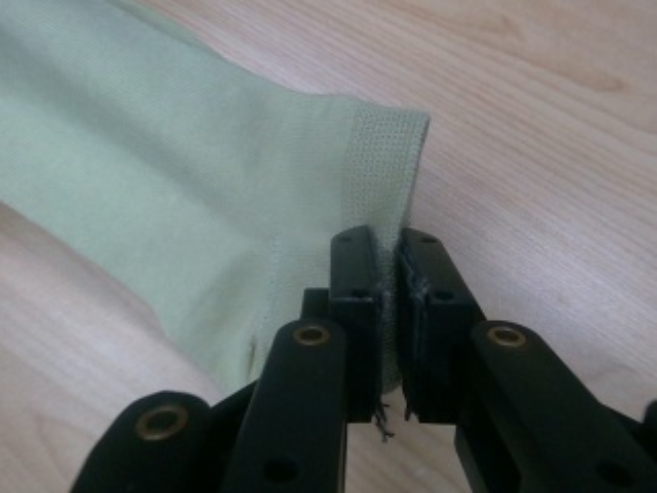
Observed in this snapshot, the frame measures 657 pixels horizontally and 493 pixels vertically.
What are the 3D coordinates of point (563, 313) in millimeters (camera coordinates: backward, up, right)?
(-153, -23, 82)

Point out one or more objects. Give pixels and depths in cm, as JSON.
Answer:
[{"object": "sock", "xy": [161, 175], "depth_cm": 16.1}]

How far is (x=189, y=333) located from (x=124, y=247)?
42 millimetres

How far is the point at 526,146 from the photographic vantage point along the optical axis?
16.8cm

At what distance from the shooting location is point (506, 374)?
0.063 meters

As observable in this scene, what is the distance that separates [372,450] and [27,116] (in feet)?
0.575

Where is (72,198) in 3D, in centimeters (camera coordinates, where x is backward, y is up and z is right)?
(-16.5, 1.8, -9.4)

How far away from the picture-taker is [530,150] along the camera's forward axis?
167mm

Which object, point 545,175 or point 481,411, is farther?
point 545,175

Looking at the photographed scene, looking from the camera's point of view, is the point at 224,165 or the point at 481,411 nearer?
the point at 481,411

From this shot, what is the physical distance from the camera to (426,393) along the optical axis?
0.261ft

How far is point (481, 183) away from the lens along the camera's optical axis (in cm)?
16.5

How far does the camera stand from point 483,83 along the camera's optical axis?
0.572 ft

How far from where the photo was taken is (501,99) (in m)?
0.173

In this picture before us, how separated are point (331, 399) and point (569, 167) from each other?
14.8cm

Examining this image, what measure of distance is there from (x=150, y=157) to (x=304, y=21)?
84 mm

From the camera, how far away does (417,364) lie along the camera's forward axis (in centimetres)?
8.0

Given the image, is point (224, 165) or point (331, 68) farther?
point (331, 68)
